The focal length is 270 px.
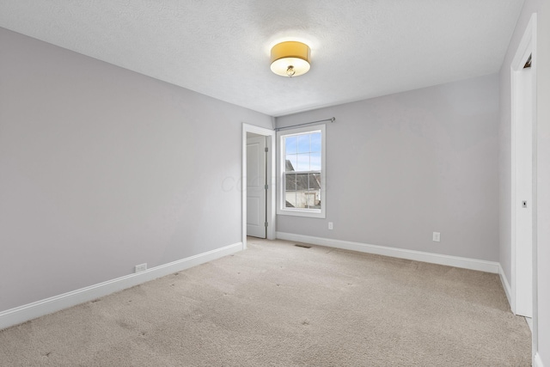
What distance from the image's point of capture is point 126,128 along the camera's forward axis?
3.04m

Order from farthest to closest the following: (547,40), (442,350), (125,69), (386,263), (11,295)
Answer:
(386,263) → (125,69) → (11,295) → (442,350) → (547,40)

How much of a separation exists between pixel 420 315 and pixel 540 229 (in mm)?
1245

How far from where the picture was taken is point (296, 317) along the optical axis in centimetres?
231

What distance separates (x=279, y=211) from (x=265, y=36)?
11.5 feet

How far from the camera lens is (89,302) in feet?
8.72

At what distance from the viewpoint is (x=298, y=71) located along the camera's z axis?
2.72m

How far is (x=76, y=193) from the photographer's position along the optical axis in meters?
2.63

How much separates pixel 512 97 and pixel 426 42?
0.90m

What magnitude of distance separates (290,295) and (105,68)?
3.11m

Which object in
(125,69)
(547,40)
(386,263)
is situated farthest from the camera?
(386,263)

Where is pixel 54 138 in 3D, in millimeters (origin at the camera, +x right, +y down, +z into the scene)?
(-2060, -418, 2492)

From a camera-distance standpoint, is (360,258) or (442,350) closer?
(442,350)

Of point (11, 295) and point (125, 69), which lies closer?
point (11, 295)

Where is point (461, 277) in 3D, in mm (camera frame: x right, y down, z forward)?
(2249, 1127, 3209)

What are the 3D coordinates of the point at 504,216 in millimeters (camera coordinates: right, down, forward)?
(2446, 348, 2838)

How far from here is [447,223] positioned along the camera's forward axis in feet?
11.9

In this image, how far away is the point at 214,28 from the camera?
2.29 meters

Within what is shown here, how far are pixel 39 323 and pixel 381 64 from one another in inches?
163

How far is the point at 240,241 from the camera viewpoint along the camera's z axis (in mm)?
4582

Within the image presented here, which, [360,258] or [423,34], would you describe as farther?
[360,258]

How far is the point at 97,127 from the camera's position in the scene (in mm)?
2791

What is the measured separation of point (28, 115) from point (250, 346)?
8.85 ft
